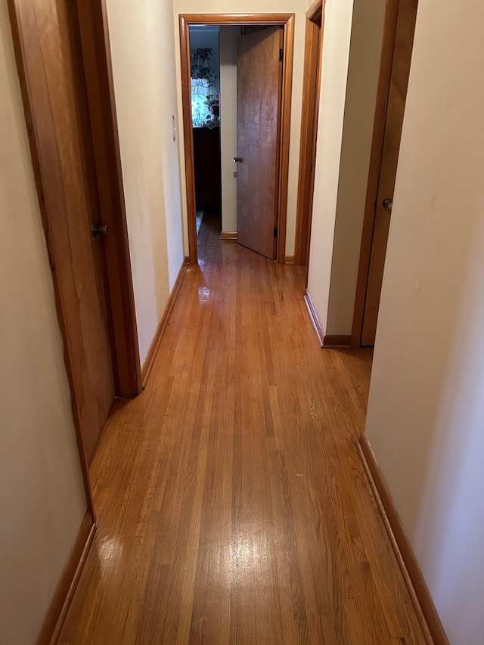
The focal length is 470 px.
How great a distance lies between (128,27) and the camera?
7.32 feet

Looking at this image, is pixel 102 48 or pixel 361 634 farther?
pixel 102 48

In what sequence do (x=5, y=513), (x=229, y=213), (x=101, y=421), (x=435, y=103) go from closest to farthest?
(x=5, y=513) → (x=435, y=103) → (x=101, y=421) → (x=229, y=213)

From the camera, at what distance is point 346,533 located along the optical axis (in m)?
1.62

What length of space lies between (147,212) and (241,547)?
1.84 m

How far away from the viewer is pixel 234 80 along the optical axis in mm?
4672

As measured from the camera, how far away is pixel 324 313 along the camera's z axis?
288 centimetres

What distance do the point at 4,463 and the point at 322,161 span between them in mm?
2538

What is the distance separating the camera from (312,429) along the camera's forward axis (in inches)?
84.1

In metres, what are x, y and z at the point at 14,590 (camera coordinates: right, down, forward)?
(-0.52, 0.62, 1.07)

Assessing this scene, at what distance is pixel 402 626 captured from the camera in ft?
4.35

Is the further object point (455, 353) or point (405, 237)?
point (405, 237)

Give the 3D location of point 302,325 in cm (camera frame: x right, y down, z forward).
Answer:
(41, 2, 317)

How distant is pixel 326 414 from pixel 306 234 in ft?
7.87

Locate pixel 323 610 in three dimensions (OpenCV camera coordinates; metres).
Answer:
(0.24, 0.85, 1.37)

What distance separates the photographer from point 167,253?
3.38 meters

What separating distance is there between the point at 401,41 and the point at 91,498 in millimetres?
2343

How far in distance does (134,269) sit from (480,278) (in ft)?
5.52

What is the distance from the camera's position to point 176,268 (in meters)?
3.82

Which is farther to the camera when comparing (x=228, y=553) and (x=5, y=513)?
(x=228, y=553)

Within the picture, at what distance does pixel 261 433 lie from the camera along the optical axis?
2111 millimetres

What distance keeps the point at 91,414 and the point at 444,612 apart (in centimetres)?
143

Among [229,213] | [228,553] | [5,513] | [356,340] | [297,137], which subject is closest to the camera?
[5,513]
